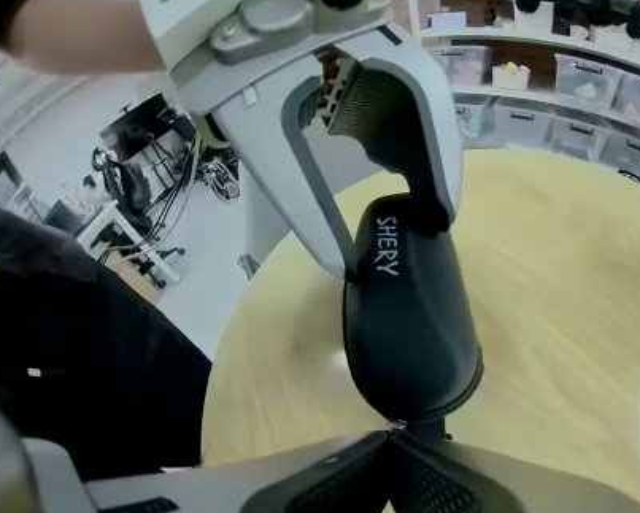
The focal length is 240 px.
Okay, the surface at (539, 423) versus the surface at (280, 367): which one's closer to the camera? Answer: the surface at (539, 423)
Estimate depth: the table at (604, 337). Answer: about 78 mm
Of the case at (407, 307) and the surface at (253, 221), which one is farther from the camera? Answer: the surface at (253, 221)
